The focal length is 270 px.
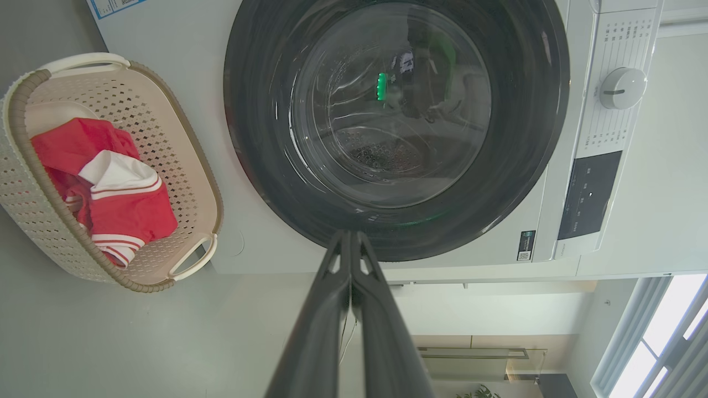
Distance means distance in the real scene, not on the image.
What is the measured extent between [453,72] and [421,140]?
4.30 inches

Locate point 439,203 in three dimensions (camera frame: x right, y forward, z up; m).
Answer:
(0.139, 0.446, 0.016)

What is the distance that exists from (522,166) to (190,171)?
515 millimetres

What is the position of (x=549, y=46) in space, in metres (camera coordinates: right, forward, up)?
(0.230, 0.308, 0.197)

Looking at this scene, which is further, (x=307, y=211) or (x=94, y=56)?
(x=307, y=211)

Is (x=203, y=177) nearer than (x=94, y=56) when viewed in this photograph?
No

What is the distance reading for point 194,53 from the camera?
39.7cm

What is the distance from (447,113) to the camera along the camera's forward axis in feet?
1.40

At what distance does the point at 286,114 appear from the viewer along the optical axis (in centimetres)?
41.9

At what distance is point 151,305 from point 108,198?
0.987 ft

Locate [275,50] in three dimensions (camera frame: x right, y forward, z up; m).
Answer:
(-0.111, 0.372, 0.227)

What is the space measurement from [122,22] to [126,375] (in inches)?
23.06

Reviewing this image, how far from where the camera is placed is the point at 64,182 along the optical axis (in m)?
0.30

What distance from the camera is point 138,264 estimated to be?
0.39 metres

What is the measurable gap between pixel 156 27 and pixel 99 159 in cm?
22.0

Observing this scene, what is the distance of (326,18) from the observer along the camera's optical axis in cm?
36.5

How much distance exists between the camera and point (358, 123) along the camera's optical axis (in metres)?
0.47

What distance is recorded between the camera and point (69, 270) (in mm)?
334

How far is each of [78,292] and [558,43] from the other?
0.73 meters

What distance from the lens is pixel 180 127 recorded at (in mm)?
425
